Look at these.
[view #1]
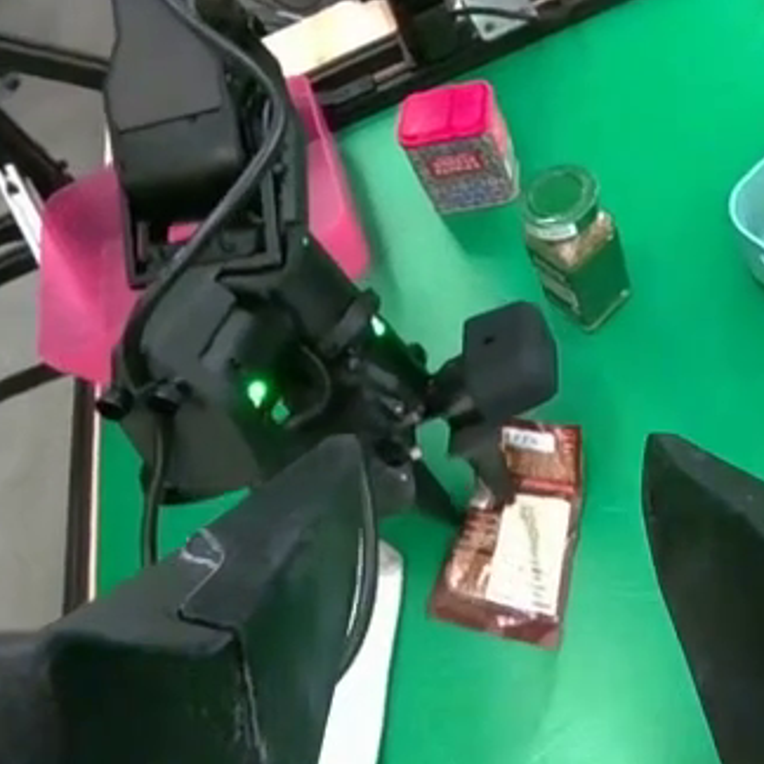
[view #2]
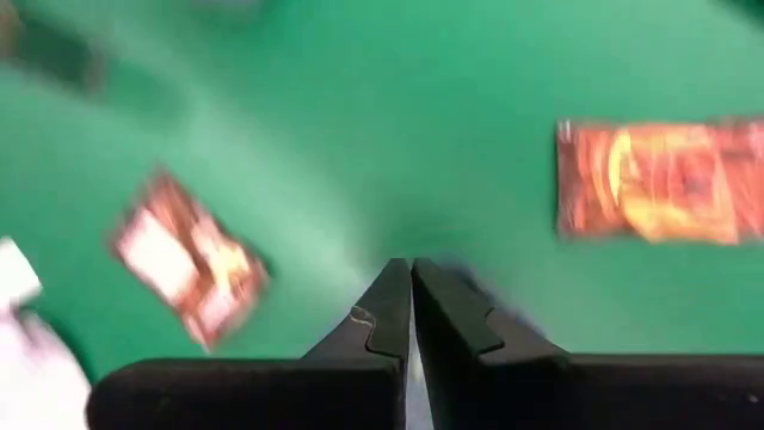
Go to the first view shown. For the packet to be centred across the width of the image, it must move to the left.
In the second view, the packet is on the left.
